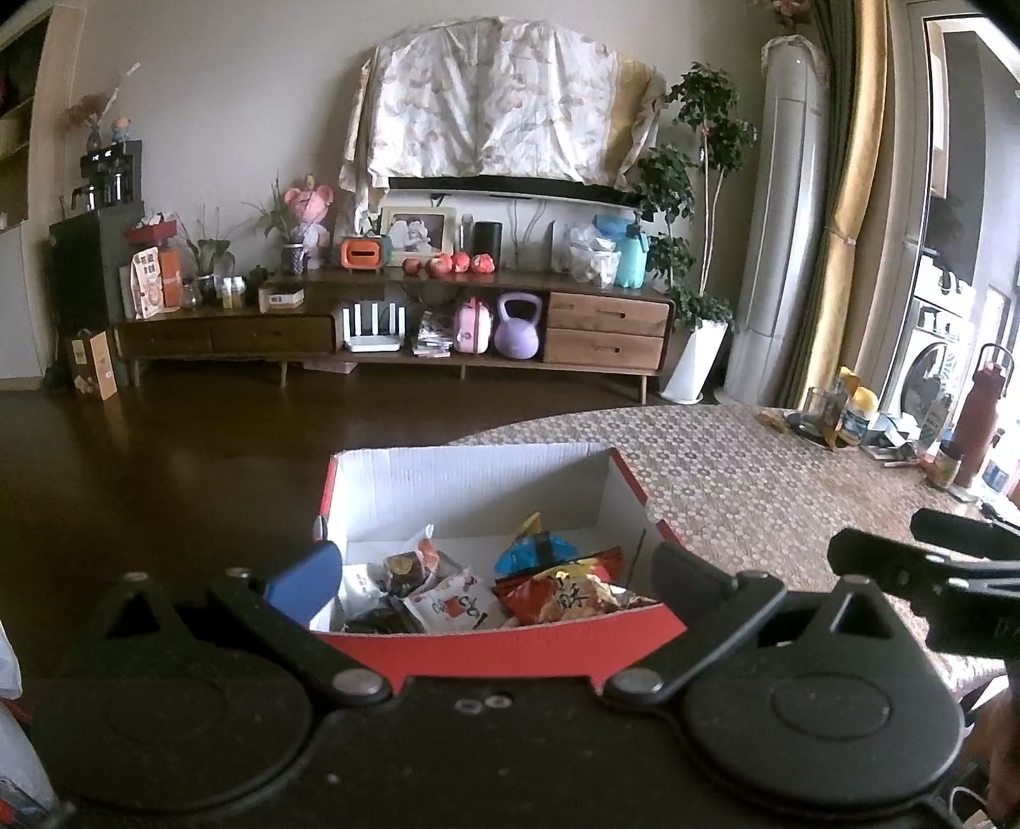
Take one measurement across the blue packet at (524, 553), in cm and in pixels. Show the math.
Actual size ≈ 6.4 cm
Edges: (495, 563), (567, 540)
Apparent size = √((567 - 495)² + (563 - 540)²) = 76 px
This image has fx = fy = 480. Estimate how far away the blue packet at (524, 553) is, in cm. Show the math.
Depth = focal length × actual size / apparent size = 480 × 6.4 / 76 = 40.4 cm
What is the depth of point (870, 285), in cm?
146.3
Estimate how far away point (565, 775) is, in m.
0.042
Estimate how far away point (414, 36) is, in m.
1.456
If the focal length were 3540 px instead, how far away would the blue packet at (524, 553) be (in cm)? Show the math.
Depth = focal length × actual size / apparent size = 3540 × 6.4 / 76 = 298.1 cm
